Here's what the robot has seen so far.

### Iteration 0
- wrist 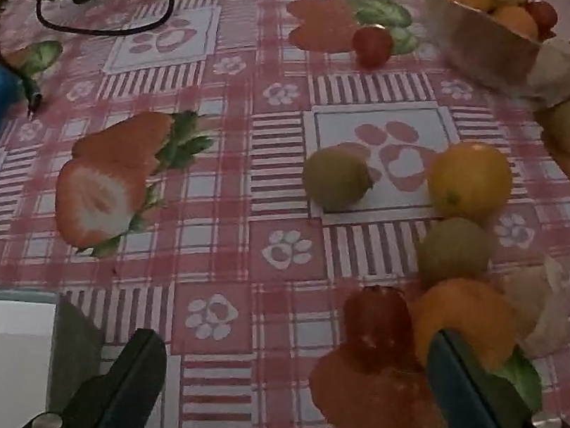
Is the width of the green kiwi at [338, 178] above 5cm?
no

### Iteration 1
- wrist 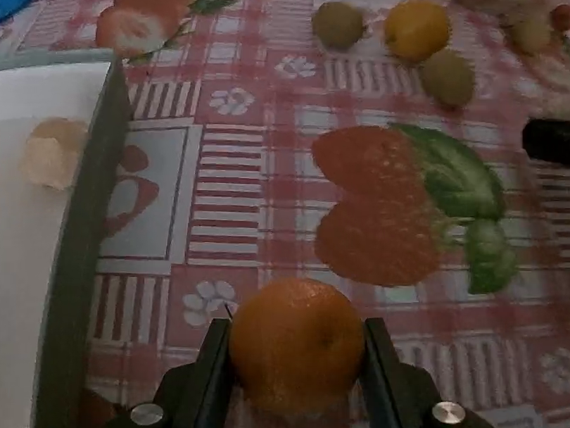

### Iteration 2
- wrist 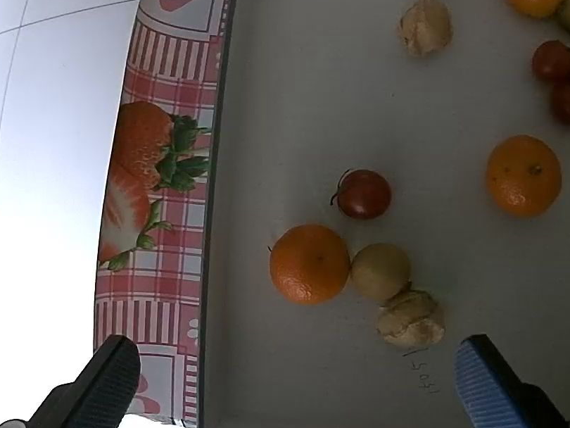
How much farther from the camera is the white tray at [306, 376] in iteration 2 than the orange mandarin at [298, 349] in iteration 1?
11cm
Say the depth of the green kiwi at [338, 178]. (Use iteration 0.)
approx. 16cm
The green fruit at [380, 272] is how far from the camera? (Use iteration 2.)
approx. 18cm
